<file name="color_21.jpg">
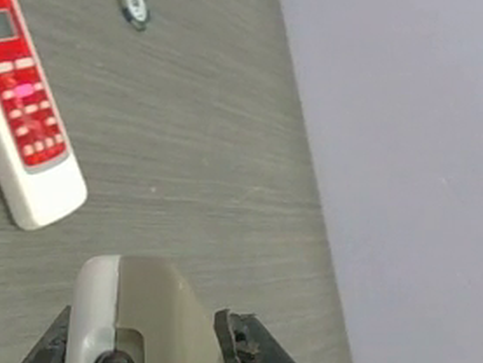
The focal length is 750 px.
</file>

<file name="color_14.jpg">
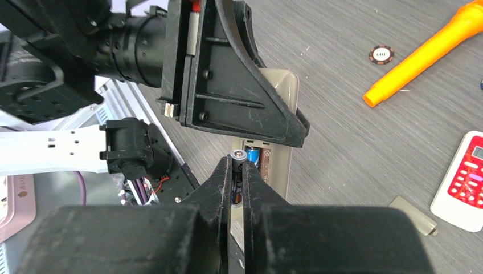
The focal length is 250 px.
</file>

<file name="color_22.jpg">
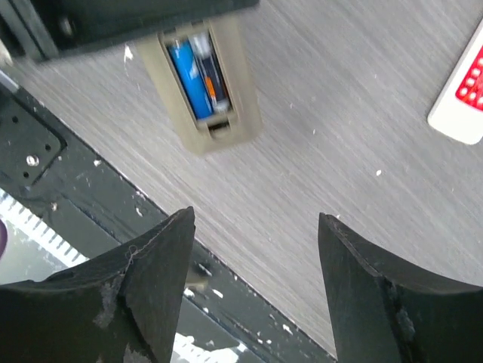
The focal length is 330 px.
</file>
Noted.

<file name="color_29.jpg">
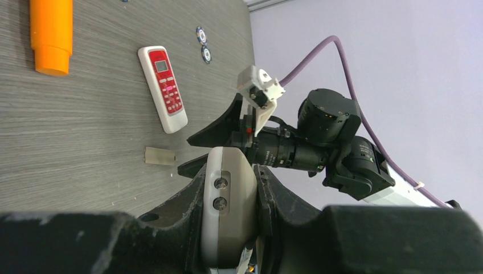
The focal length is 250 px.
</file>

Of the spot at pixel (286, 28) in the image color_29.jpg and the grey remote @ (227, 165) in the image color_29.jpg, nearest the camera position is the grey remote @ (227, 165) in the image color_29.jpg.
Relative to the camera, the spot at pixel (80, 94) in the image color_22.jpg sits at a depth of 0.34 meters.
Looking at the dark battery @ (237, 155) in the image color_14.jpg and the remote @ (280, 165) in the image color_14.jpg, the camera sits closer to the dark battery.
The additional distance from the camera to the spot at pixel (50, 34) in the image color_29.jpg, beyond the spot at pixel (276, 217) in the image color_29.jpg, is 0.15 meters.
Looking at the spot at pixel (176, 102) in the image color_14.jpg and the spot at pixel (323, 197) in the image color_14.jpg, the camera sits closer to the spot at pixel (176, 102) in the image color_14.jpg.
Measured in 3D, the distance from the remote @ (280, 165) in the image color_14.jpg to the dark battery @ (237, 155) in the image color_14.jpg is 0.07 meters.
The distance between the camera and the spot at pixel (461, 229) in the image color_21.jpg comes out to 0.83 meters.
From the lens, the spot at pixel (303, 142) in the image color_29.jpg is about 0.34 meters away.
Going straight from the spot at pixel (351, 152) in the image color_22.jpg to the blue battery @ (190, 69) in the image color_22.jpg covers 0.22 meters.
